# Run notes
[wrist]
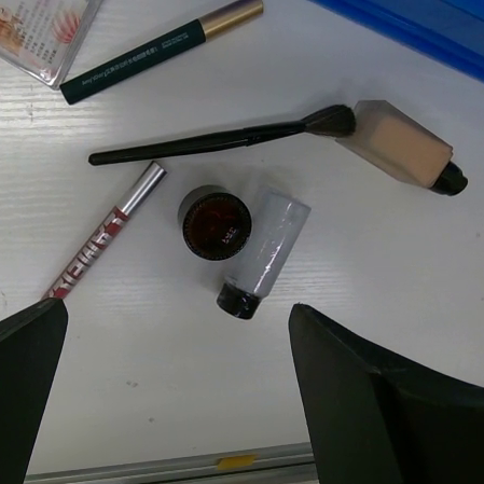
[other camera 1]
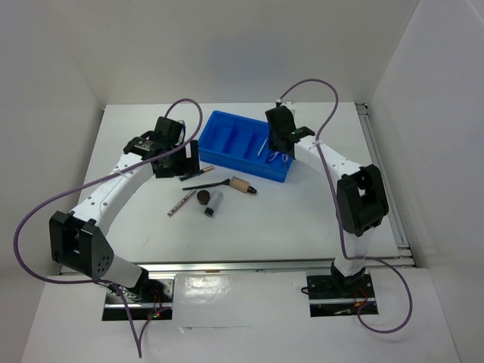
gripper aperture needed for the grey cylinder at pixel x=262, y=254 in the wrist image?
30 millimetres
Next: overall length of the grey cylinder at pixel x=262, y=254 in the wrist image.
90 millimetres
